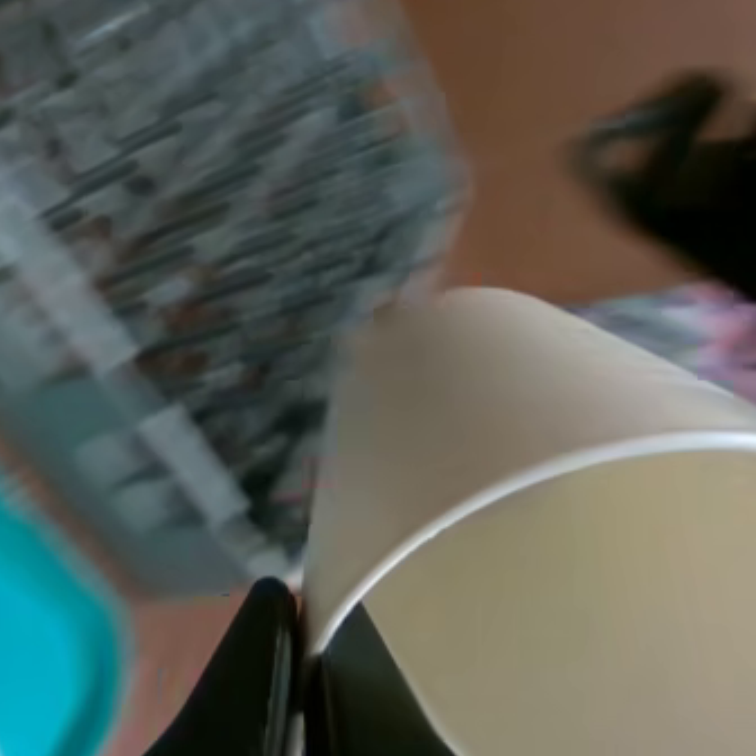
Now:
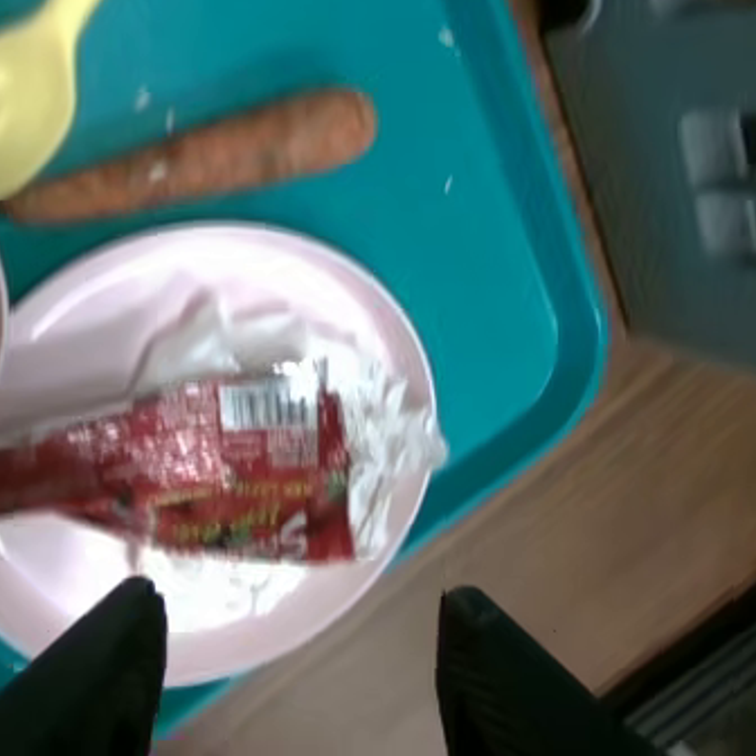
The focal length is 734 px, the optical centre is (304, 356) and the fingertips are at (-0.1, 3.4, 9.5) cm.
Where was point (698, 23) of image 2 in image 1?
[54, 391]
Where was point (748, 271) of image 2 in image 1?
[170, 530]
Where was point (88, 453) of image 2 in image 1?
out of view
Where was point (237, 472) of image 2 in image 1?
out of view
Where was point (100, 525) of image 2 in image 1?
out of view
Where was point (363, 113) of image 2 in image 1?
out of view
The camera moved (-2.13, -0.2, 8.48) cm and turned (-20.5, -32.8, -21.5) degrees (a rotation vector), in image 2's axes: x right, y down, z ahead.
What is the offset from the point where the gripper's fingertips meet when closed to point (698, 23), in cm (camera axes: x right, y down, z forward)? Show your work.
In image 1: (54, 391)
Lens distortion: small
Corrected for the turn = (54, 391) rotated by (20.5, 32.8, 21.5) degrees = (538, 105)
Disparity in x = 538 − 698 = -160 px
Pixels from centre = 538 − 304 = 234 px
Depth = (focal length × move right − pixels from centre × move ahead) / disparity = (734 × (-2.13) − 234 × 8.48) / (-160) = (-1563.42 − 1984.32) / (-160) = -3547.74 / (-160) = 22.2 cm
Right of the camera ≈ 12.1 cm
Down from the camera ≈ -10.2 cm
From the fingertips = (right, down, depth) − fingertips = (12.1, -10.2, 22.2) − (-0.1, 3.4, 9.5) = (12.2, -13.6, 12.7) cm
Is that point where the fingertips would close? no
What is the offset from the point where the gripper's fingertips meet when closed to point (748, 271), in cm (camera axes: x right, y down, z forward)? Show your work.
In image 1: (170, 530)
Lens distortion: small
Corrected for the turn = (170, 530) rotated by (20.5, 32.8, 21.5) degrees = (594, 285)
Disparity in x = 594 − 748 = -154 px
Pixels from centre = 594 − 304 = 290 px
Depth = (focal length × move right − pixels from centre × move ahead) / disparity = (734 × (-2.13) − 290 × 8.48) / (-154) = (-1563.42 − 2459.2) / (-154) = -4022.62 / (-154) = 26.1 cm
Right of the camera = (x − centre x) × depth / focal length = (748 − 304) × 26.1 / 734 = 15.8 cm
Down from the camera = (y − centre y) × depth / focal length = (271 − 356) × 26.1 / 734 = -3.0 cm
From the fingertips = (right, down, depth) − fingertips = (15.8, -3.0, 26.1) − (-0.1, 3.4, 9.5) = (15.9, -6.4, 16.6) cm
Is that point where the fingertips would close? no
